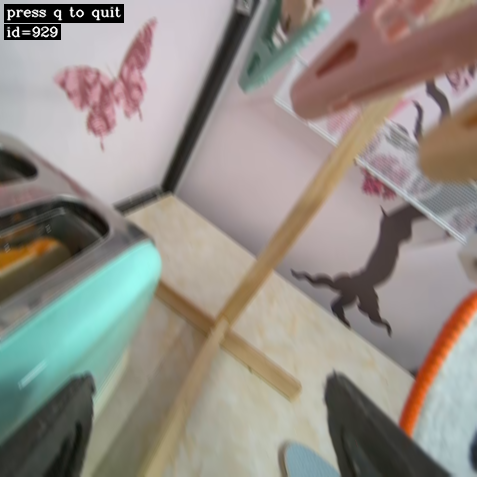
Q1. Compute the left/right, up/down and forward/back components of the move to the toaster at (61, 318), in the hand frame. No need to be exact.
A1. left 6 cm, up 0 cm, forward 3 cm

